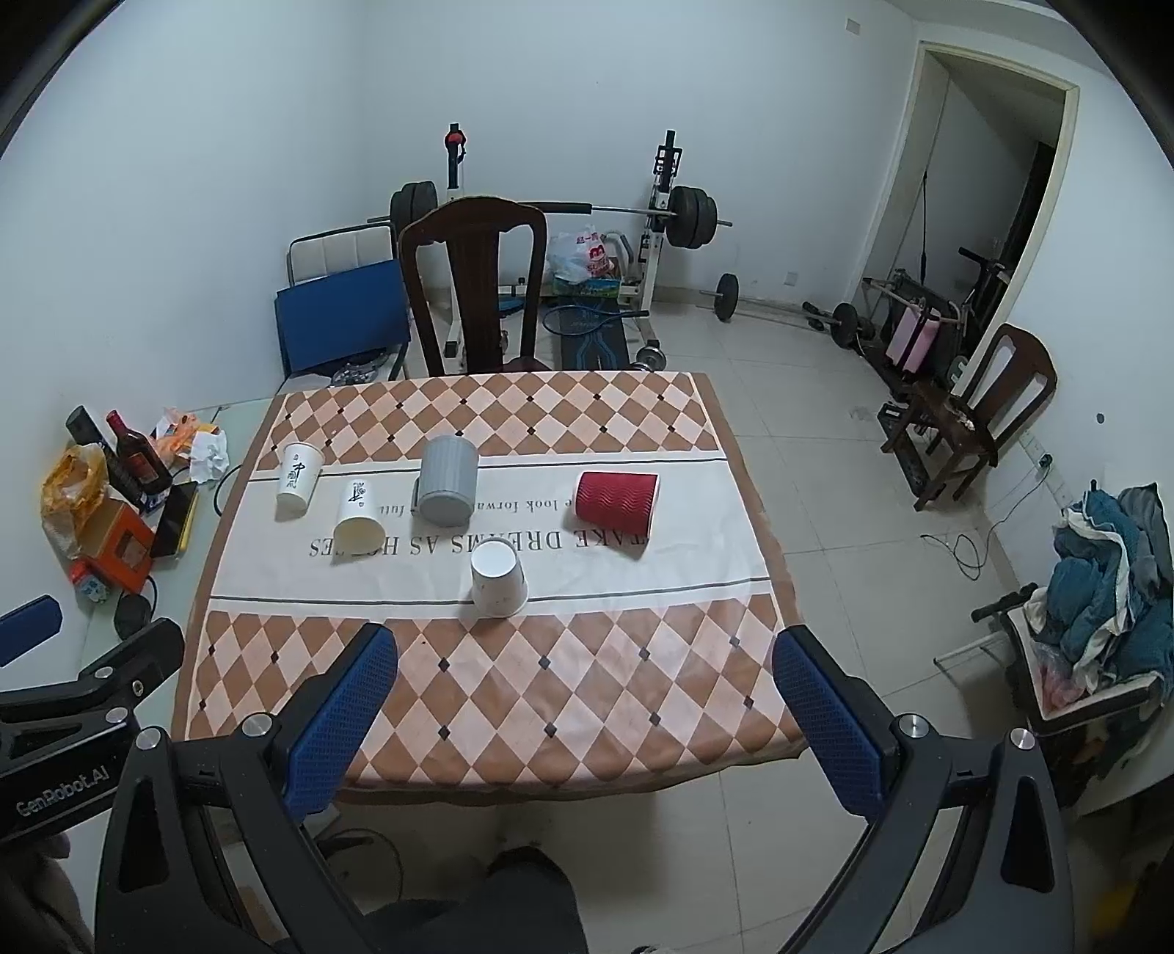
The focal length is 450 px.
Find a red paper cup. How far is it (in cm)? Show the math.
Location: (613, 501)
Edge pixels: (576, 490), (653, 506)
Apparent span = sqrt((653 - 576)**2 + (506 - 490)**2) = 79 px
Physical span ~ 10.7 cm
Distance from the camera = focal length * physical span / apparent span = 450 * 10.7 / 79 = 60.9 cm
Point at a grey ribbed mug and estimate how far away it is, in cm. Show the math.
Location: (446, 485)
Edge pixels: (441, 525), (449, 435)
Apparent span = sqrt((449 - 441)**2 + (525 - 435)**2) = 90 px
Physical span ~ 12.7 cm
Distance from the camera = focal length * physical span / apparent span = 450 * 12.7 / 90 = 63.5 cm
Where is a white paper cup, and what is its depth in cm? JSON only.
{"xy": [499, 581], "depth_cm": 50.0}
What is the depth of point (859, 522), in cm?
165.0
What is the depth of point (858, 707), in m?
0.08
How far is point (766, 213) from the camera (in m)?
2.16
